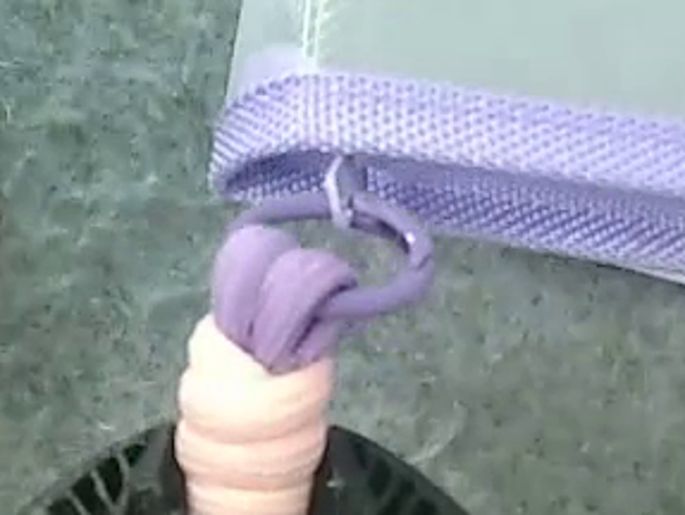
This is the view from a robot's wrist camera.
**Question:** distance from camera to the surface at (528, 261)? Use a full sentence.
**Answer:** Judging by eye, the surface at (528, 261) is 234 millimetres from the camera.

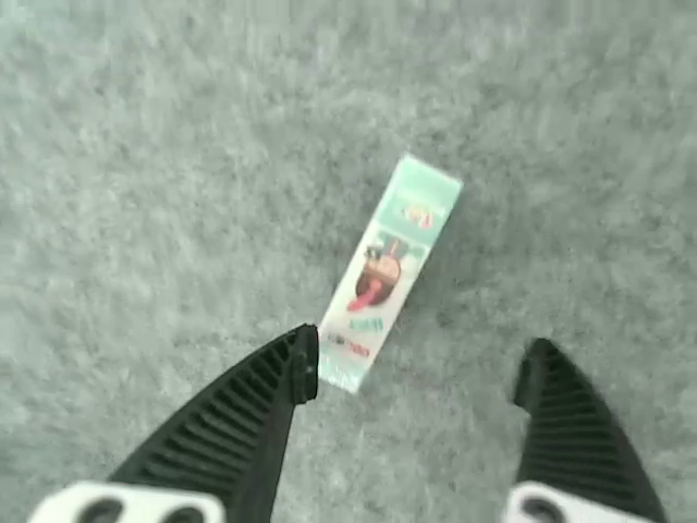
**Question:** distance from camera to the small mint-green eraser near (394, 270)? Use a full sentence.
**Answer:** Judging by eye, the small mint-green eraser near (394, 270) is 133 millimetres from the camera.

